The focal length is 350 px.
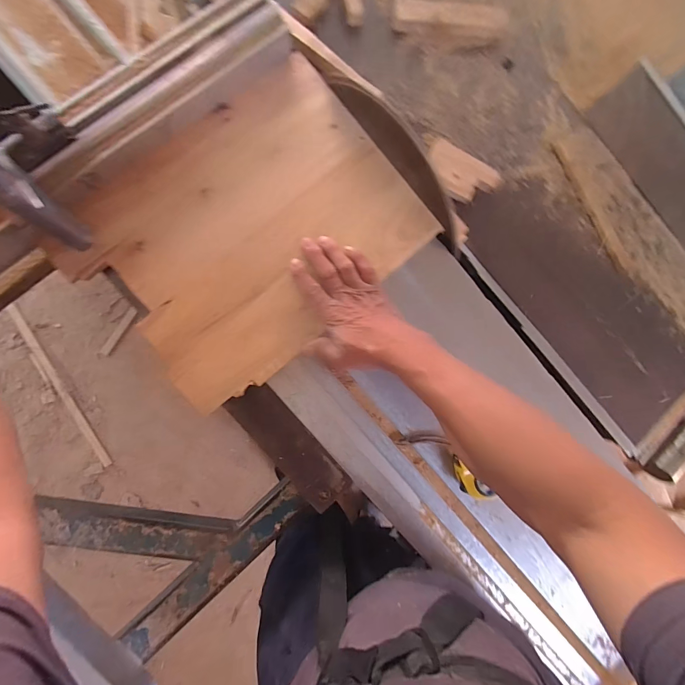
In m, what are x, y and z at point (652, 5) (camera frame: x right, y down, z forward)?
(0.483, -0.526, 0.539)

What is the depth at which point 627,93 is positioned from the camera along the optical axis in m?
0.46

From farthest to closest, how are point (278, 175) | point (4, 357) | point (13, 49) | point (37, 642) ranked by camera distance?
point (4, 357) > point (13, 49) > point (278, 175) > point (37, 642)

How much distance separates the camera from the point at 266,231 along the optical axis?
42.6 cm

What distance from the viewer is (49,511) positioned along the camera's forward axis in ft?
1.45

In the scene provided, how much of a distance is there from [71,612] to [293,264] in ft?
1.70

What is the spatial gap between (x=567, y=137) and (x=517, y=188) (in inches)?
4.52

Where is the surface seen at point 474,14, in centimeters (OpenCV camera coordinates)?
(18.6, -46.2, 48.8)

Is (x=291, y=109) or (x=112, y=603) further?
(x=112, y=603)

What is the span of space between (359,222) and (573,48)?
1.462 ft

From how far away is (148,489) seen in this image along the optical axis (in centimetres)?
121.5

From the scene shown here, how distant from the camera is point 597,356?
1.701ft

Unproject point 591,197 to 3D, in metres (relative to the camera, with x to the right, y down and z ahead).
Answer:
(0.367, -0.214, 0.511)

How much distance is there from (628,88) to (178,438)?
4.844 ft

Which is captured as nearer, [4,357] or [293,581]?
[293,581]

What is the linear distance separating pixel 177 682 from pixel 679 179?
1.89 metres

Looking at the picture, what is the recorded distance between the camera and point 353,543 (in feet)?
1.74

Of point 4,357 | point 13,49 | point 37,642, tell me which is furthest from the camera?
point 4,357

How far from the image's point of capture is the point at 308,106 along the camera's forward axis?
442mm

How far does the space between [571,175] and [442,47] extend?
0.858 feet

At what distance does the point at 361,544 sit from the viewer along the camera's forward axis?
0.54m

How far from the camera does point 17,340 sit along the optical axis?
121.0 cm

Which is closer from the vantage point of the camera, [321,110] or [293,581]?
[321,110]
